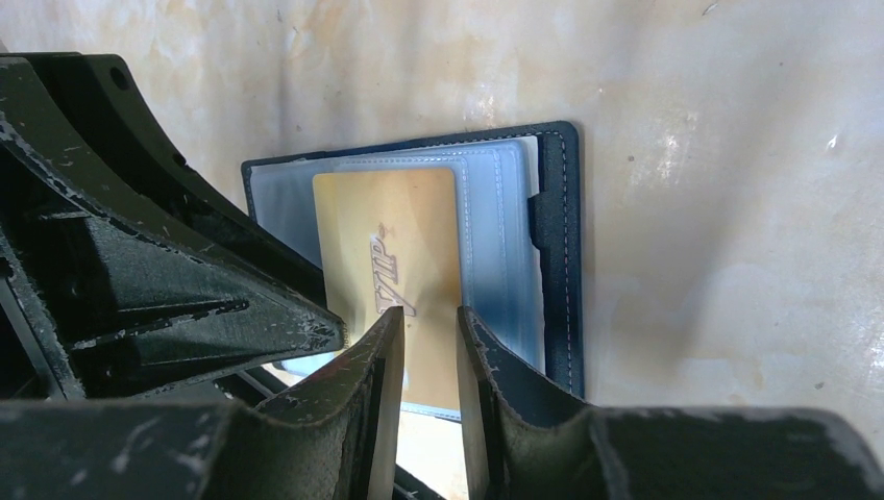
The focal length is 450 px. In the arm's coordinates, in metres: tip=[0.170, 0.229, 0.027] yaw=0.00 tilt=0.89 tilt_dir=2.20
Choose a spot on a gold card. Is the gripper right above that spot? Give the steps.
Gold card: at (385, 210)
Spot straight below the gripper: (438, 311)
Gap right in the picture ≈ -0.019 m
Gap up in the picture ≈ 0.033 m
Picture right, in the arm's axes = (cos(yaw), sin(yaw)) = (cos(0.00), sin(0.00)) = (1.000, 0.000)
Picture up, in the arm's axes = (-sin(yaw), cos(yaw)) = (0.000, 1.000)
Move = gap right · picture right + gap up · picture up = -0.019 · (1.000, 0.000) + 0.033 · (0.000, 1.000) = (-0.019, 0.033) m
Target = tip + move = (0.170, 0.229) + (-0.019, 0.033) = (0.151, 0.262) m
Length of the move = √((-0.019)² + 0.033²) = 0.038 m
Lined up (within 0.02 m)? 0.038 ≥ 0.02, so no
